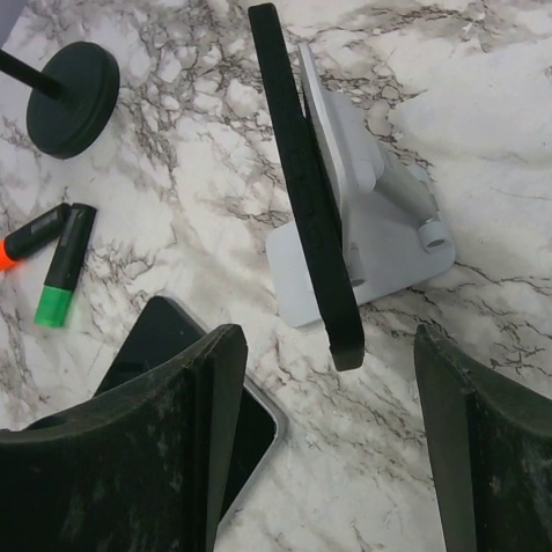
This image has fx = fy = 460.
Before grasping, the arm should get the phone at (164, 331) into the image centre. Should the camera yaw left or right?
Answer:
left
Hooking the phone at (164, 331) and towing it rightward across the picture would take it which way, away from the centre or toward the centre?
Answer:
toward the centre
